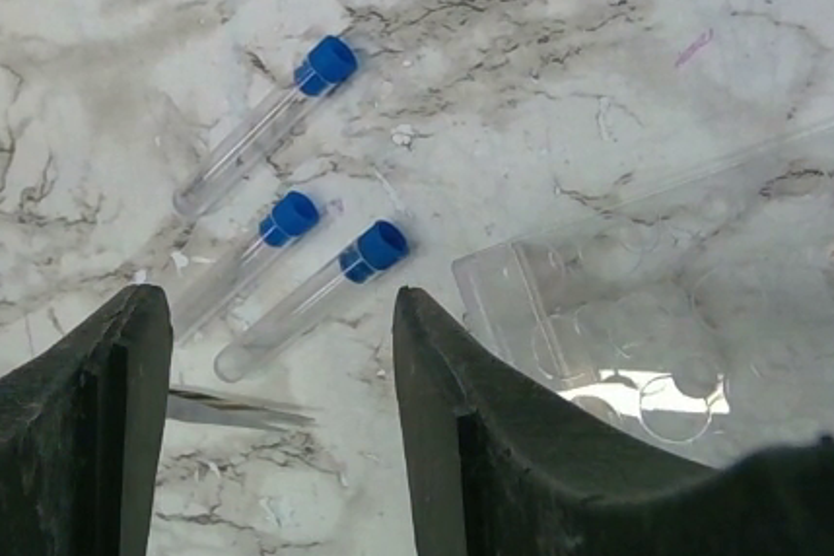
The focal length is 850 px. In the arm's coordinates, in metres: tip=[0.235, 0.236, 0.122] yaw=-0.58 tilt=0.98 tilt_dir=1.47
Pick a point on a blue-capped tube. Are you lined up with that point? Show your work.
Blue-capped tube: at (329, 67)
Spot straight below the gripper: (508, 250)
Offset right in the picture ≈ -0.052 m
Offset up in the picture ≈ 0.053 m
Picture right, in the arm's axes = (cos(yaw), sin(yaw)) = (cos(-0.58), sin(-0.58)) = (0.836, -0.548)
Picture up, in the arm's axes = (-sin(yaw), cos(yaw)) = (0.548, 0.836)
Move = offset right × picture right + offset up × picture up = -0.052 × (0.836, -0.548) + 0.053 × (0.548, 0.836) = (-0.014, 0.073) m
Goal = tip + move = (0.235, 0.236) + (-0.014, 0.073) = (0.221, 0.309) m
Length of the move = √((-0.014)² + 0.073²) = 0.074 m
Lined up (within 0.02 m)? 0.074 ≥ 0.02, so no
